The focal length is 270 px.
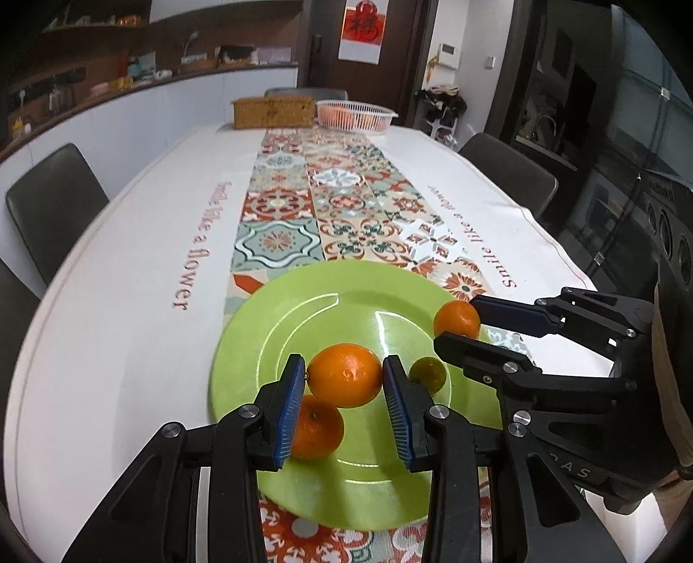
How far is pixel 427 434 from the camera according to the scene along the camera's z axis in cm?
7.2

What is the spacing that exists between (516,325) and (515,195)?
22.89 inches

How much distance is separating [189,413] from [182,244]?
20.7 centimetres

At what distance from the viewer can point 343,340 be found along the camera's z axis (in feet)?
0.681

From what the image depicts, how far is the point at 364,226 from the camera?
1.102ft

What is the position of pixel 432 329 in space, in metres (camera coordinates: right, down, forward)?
(0.077, 0.031, 0.221)

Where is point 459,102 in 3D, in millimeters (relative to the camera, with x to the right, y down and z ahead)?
(860, -1424, 1459)

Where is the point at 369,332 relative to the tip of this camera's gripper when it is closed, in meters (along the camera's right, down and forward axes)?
(0.021, -0.003, 0.085)

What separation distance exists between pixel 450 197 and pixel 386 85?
1982 millimetres

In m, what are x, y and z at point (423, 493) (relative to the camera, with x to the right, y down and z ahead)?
(0.049, 0.121, 0.123)

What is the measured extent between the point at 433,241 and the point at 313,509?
1.059ft

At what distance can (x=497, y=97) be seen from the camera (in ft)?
3.842

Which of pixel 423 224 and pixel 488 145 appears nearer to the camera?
pixel 423 224

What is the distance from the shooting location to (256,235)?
0.978 feet

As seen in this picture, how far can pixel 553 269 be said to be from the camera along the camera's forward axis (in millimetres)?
348

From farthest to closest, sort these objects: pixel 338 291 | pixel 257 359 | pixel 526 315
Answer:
1. pixel 338 291
2. pixel 257 359
3. pixel 526 315

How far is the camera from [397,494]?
0.124 meters

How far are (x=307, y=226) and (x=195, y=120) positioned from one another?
65.50 inches

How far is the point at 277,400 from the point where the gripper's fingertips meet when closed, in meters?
0.050

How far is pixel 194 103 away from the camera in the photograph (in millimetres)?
1162

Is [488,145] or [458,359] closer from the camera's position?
[458,359]

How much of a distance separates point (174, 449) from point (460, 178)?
67.7 cm

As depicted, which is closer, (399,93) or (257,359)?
(257,359)

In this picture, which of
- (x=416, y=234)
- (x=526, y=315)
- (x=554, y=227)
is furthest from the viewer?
(x=554, y=227)

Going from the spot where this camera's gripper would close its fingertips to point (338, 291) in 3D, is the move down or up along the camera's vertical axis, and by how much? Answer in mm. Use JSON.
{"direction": "up", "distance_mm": 37}

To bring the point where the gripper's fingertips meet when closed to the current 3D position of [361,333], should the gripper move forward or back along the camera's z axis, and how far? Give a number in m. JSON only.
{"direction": "forward", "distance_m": 0.084}

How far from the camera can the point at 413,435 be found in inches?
2.80
